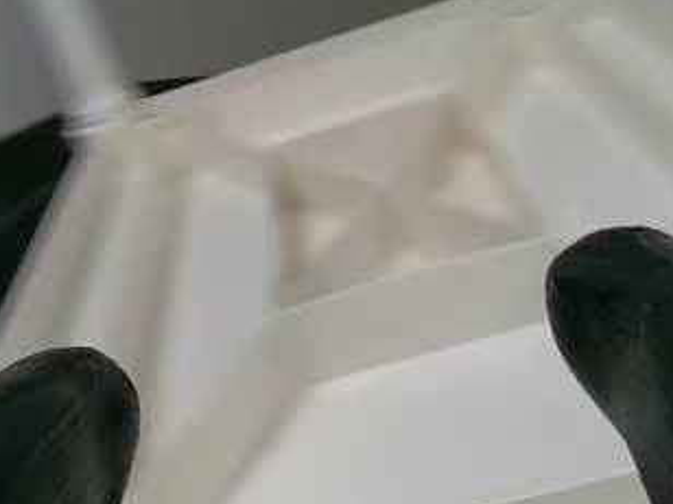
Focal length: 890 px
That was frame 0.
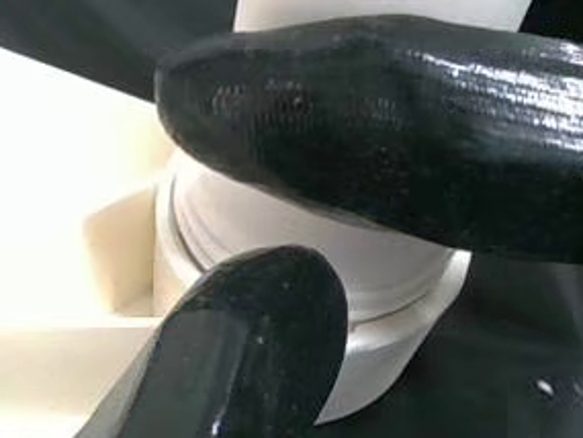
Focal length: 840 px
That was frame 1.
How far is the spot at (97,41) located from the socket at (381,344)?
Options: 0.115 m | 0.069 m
0.115 m
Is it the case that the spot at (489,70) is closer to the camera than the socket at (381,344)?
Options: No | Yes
Yes
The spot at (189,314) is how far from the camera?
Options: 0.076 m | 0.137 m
0.076 m
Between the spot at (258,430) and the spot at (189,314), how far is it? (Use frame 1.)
0.013 m
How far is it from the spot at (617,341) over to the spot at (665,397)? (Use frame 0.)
0.010 m
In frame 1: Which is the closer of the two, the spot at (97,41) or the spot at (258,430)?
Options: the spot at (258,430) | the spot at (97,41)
the spot at (258,430)
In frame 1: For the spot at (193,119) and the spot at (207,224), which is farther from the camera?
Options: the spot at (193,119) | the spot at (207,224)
the spot at (207,224)
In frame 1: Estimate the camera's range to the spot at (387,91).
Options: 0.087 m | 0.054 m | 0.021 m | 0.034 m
0.087 m
